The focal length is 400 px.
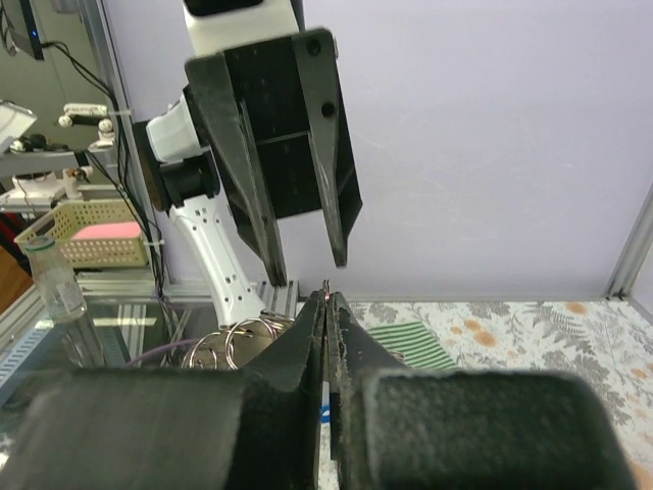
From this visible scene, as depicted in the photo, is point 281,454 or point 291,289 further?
point 291,289

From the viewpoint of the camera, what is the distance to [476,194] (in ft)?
2.602

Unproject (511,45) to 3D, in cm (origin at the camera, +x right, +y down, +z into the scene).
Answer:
(30.2, -33.9, 65.6)

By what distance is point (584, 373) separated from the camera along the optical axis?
2.209 feet

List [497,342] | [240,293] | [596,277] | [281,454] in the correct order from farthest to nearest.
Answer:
[596,277] → [497,342] → [240,293] → [281,454]

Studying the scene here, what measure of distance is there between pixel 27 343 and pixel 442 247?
0.826m

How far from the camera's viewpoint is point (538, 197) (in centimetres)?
79.8

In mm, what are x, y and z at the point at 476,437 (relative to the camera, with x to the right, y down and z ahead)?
(11, 15, 31)

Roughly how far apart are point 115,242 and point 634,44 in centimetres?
107.7

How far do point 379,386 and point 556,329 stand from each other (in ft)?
2.836

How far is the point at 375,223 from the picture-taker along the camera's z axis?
825mm

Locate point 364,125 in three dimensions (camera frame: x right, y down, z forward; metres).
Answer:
(0.063, -0.226, 0.725)

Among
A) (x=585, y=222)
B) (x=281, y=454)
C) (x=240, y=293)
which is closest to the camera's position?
(x=281, y=454)

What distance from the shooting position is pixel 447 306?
0.827m

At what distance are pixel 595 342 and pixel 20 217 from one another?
1.661 m

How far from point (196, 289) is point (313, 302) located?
2.620 ft

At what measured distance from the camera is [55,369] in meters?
0.673

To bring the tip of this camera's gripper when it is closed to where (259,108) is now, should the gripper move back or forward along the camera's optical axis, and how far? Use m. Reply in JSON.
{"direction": "forward", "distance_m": 0.066}

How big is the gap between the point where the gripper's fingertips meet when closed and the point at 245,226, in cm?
10.2

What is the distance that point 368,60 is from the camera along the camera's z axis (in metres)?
0.669

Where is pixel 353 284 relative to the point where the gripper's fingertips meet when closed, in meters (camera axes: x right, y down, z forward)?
(0.054, 0.060, 0.755)

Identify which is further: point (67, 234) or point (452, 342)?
point (67, 234)

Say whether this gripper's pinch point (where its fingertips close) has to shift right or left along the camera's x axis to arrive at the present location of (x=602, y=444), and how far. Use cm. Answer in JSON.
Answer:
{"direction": "right", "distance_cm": 2.2}

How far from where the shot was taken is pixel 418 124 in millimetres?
723

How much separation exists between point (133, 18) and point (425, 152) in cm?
54.2

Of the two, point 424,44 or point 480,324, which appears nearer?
point 424,44

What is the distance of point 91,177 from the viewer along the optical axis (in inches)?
49.12
